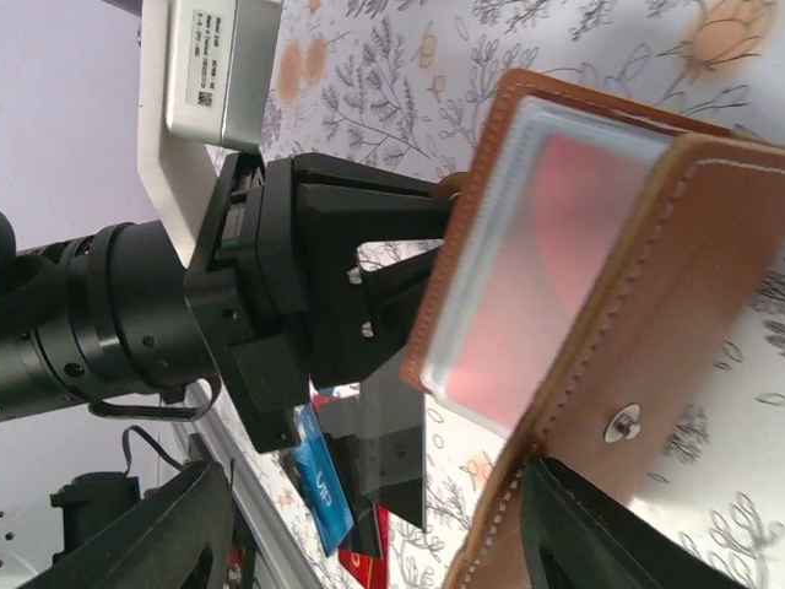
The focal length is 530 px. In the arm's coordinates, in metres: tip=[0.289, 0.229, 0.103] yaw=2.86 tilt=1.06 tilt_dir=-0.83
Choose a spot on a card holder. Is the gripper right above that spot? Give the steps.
Card holder: pixel (731, 187)
Spot straight below the gripper: (633, 432)
Error right in the picture ≈ 0.037 m
Error up in the picture ≈ 0.052 m
Picture right, in the arm's axes = (cos(yaw), sin(yaw)) = (cos(2.86), sin(2.86)) = (-0.961, 0.278)
Picture up, in the arm's axes = (-sin(yaw), cos(yaw)) = (-0.278, -0.961)
Move = error right × picture right + error up × picture up = 0.037 × (-0.961, 0.278) + 0.052 × (-0.278, -0.961) = (-0.050, -0.040) m
Goal = tip + move = (0.289, 0.229) + (-0.050, -0.040) = (0.239, 0.189) m
Distance to move = √((-0.050)² + (-0.040)²) = 0.064 m
Lined up (within 0.02 m)? 0.064 ≥ 0.02, so no
